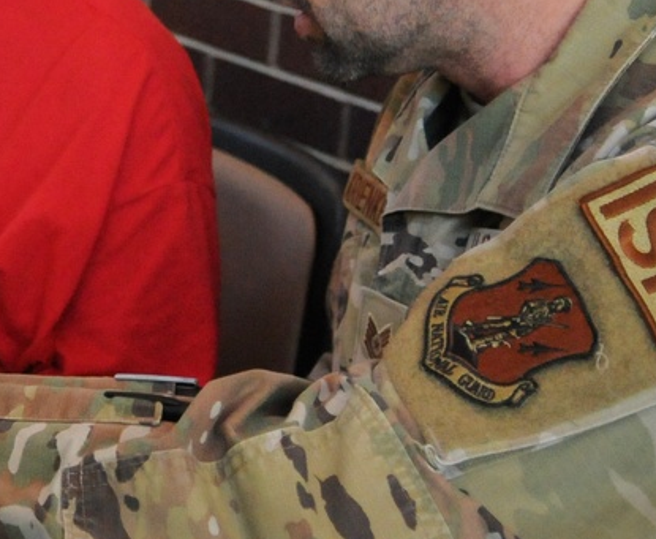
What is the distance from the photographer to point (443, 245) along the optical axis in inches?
50.9

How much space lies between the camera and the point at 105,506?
3.08 ft

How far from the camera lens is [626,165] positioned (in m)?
0.97

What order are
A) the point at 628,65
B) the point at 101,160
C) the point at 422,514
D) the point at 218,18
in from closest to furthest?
the point at 422,514, the point at 628,65, the point at 101,160, the point at 218,18

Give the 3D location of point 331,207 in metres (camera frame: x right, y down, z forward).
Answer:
(0.00, -0.07, 1.80)

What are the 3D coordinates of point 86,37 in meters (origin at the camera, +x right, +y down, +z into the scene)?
(-0.28, -0.26, 1.71)

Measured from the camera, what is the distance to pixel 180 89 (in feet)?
5.69

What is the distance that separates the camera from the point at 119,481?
3.10 feet

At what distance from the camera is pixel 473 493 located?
2.98 feet

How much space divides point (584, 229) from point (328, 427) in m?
0.20

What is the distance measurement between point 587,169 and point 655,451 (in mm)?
193

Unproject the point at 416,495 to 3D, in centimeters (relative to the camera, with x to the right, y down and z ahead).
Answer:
(5, 13, 91)

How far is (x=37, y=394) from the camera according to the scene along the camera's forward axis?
1027 mm

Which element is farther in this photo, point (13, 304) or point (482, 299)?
point (13, 304)

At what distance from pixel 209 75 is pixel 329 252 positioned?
79 centimetres

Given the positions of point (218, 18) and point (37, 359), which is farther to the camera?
point (218, 18)

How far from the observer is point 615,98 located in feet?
3.82

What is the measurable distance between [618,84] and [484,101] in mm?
195

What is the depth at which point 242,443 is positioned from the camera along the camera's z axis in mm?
933

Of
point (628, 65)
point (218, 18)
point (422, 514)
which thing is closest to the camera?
point (422, 514)

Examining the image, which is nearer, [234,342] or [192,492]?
[192,492]

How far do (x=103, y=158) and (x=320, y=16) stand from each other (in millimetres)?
483

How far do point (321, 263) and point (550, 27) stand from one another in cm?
62
